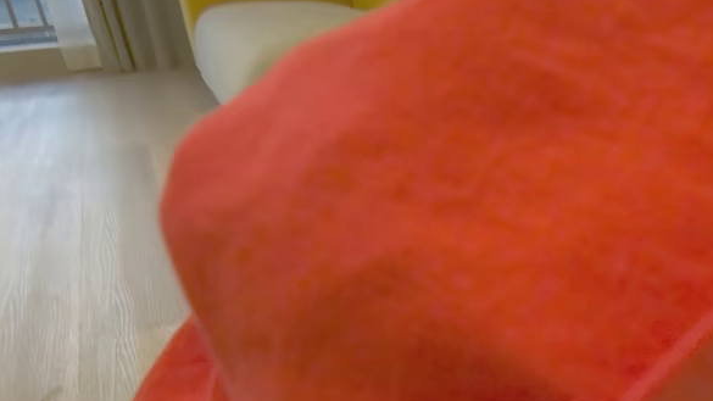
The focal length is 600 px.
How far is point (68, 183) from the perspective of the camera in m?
1.908

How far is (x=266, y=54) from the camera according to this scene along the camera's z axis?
1.644 metres

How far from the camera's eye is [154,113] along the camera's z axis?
2595 millimetres

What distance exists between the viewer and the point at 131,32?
353.9 centimetres

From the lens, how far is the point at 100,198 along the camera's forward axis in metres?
1.775

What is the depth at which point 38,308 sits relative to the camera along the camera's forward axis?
127.1 centimetres
